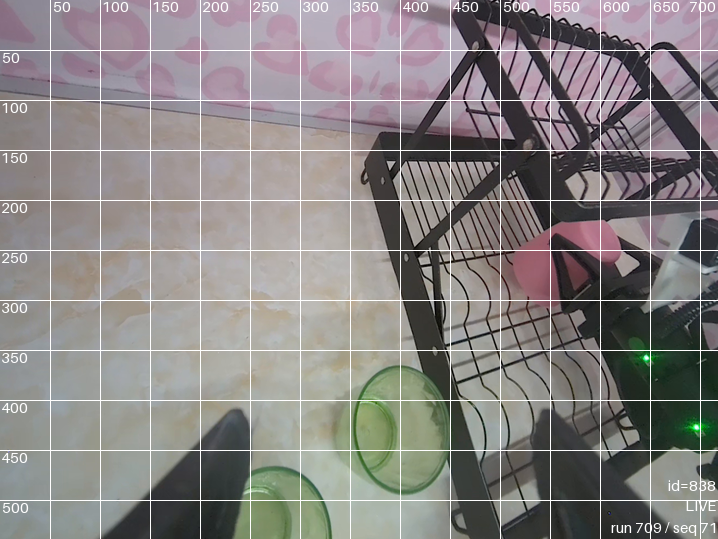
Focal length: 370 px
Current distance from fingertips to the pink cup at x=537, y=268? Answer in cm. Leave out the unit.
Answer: 39.6
